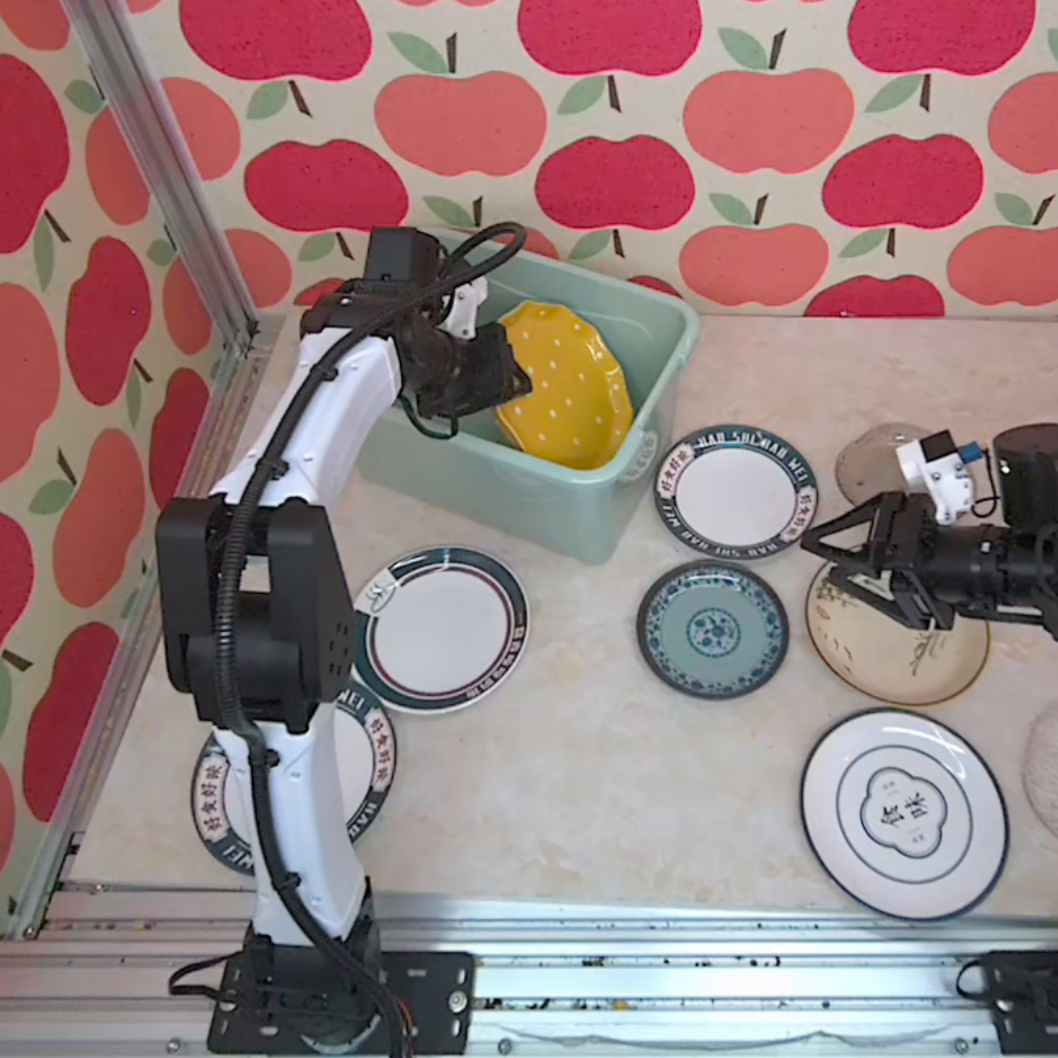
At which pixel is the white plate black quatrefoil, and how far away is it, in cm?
(903, 810), 84.6 cm
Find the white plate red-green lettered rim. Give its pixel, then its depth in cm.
(724, 492), 107.4 cm
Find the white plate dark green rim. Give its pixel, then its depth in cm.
(454, 626), 95.4 cm
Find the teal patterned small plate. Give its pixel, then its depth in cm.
(713, 629), 96.0 cm
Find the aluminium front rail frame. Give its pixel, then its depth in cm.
(612, 1025), 75.2 cm
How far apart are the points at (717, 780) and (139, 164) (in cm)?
88.6
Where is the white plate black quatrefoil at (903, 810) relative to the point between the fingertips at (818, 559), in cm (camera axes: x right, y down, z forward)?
8.8, 23.2, 7.1
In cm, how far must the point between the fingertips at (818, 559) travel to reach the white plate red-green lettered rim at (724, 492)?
30.5
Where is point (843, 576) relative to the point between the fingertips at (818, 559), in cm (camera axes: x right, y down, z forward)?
2.2, 1.6, 1.1
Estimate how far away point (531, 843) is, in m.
0.836
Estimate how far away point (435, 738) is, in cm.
89.7
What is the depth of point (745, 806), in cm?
85.8
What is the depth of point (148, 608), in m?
1.036
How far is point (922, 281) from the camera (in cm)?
122.7
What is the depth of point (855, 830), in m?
0.836
